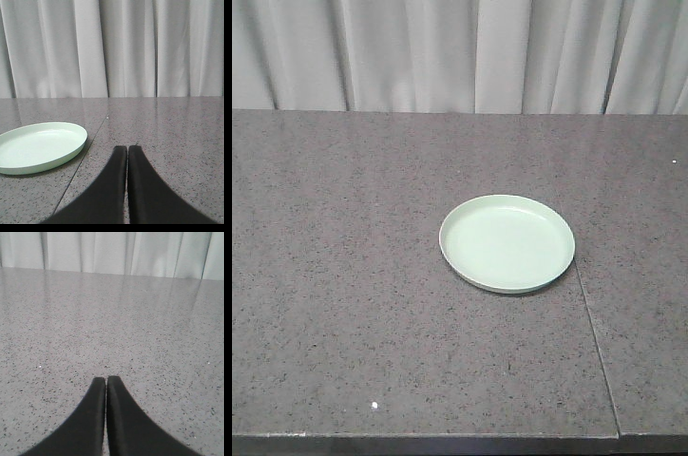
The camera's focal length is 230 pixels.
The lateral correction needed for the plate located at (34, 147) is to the left.
